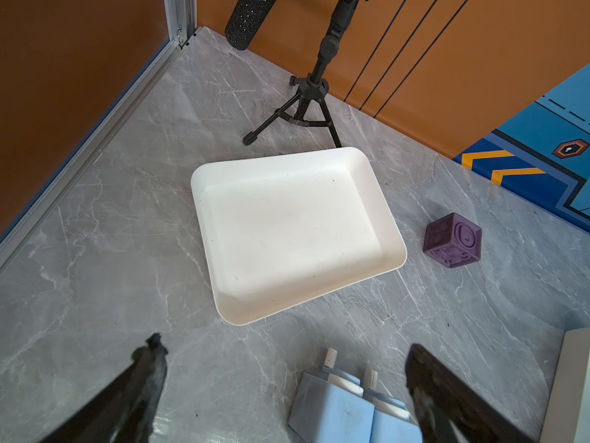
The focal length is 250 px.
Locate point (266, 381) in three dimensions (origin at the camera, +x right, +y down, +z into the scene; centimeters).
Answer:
(-3.3, 17.2, 28.6)

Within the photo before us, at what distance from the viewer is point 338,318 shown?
33.9cm

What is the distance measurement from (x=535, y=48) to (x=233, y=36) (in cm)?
45.9

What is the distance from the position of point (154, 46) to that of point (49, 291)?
40.9 cm

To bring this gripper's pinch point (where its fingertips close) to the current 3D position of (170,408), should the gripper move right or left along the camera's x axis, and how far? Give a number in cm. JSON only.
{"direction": "left", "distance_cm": 12.5}

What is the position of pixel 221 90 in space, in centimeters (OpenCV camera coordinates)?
(-12.4, -20.5, 41.0)

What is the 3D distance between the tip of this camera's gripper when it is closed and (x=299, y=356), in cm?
23.6

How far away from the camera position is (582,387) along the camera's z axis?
1.245 feet

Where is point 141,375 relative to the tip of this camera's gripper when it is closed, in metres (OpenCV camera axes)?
(-0.045, -0.005, -0.021)

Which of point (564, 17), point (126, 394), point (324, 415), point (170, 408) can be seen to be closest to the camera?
point (126, 394)

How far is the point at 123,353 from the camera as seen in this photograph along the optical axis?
10.00 inches

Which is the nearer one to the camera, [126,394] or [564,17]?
[126,394]

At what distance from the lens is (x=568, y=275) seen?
52.0 centimetres

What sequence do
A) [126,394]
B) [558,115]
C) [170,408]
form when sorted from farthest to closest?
[558,115], [170,408], [126,394]

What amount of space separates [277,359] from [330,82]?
0.477 meters

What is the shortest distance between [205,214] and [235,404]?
210 mm

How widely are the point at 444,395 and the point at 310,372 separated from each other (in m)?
0.257

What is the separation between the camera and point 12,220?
0.294m

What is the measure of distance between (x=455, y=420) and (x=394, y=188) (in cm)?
41.6

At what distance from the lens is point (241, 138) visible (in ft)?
1.280

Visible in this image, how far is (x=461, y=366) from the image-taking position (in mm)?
372

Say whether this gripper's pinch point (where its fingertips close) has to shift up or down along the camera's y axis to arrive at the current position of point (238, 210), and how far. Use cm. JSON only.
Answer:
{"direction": "up", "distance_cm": 6.4}

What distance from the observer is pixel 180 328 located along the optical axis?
27.8 cm

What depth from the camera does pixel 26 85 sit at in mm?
262

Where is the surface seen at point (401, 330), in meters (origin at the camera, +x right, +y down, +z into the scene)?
(0.153, 0.146, 0.362)

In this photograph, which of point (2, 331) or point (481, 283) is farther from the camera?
point (481, 283)
